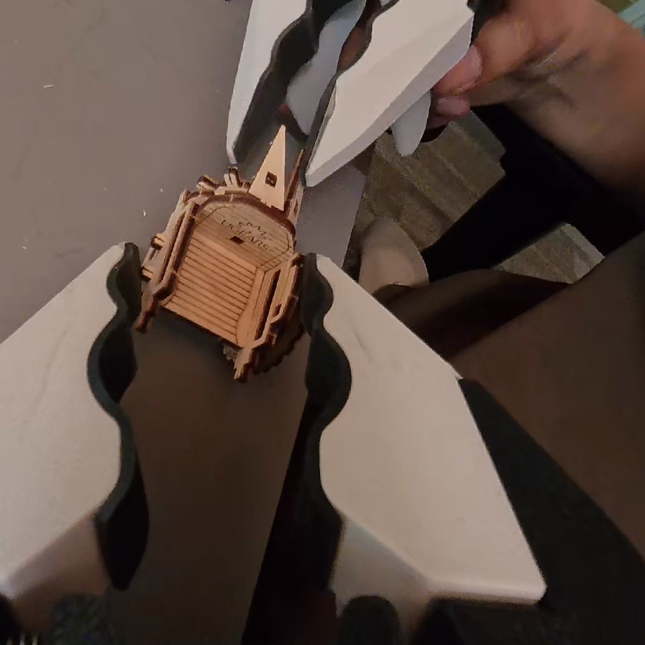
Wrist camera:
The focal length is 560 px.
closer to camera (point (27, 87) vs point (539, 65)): point (27, 87)
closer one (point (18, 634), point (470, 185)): point (18, 634)
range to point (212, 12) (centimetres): 23
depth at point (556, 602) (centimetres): 7
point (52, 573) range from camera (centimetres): 6
